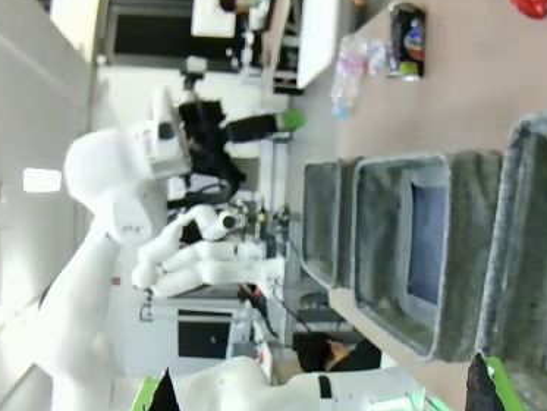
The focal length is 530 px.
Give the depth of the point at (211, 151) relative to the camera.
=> The camera is 2.4 ft from the point at (211, 151).
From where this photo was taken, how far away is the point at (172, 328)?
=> 11.3 ft from the camera.
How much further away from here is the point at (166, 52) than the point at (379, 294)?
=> 18.1 ft farther.
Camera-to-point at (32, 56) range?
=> It's 13.4 ft away.
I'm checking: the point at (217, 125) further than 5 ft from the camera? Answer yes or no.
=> no
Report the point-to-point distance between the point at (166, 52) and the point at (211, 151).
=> I get 19.6 ft.
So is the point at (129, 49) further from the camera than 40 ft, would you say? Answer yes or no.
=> no
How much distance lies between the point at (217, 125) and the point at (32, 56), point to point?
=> I get 13.2 ft.
